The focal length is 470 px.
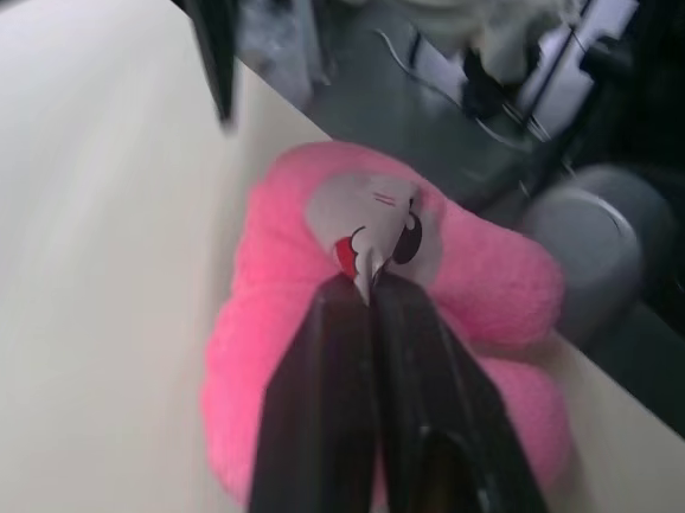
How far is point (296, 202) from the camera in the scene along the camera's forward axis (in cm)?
11.7

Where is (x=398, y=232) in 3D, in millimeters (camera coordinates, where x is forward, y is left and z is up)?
(100, -12, 5)

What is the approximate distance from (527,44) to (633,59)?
1.909 ft

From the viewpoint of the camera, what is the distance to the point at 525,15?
2.912 ft

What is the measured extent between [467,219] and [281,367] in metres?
0.070

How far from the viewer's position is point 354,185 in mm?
110

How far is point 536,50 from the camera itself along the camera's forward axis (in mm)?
938

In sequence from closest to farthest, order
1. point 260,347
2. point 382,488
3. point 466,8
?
point 382,488
point 260,347
point 466,8

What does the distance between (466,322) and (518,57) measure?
974mm

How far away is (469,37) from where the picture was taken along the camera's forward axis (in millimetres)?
931

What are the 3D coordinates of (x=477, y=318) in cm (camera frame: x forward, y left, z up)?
(11.4, -3.3, -1.5)

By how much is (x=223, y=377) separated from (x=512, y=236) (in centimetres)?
8.3

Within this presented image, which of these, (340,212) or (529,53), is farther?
(529,53)

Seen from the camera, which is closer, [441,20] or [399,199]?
[399,199]

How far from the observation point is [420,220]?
4.23 inches

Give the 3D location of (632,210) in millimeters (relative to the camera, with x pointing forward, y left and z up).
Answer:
(313, -193, 31)

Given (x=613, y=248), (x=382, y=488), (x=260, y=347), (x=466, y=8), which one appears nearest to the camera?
(x=382, y=488)

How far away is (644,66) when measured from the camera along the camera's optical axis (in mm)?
412

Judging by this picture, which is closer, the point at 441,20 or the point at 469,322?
the point at 469,322

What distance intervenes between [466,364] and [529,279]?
6.2cm

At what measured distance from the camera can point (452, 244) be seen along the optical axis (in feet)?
0.372

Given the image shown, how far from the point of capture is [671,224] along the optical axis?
0.308 meters

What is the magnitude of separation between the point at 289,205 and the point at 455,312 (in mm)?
48
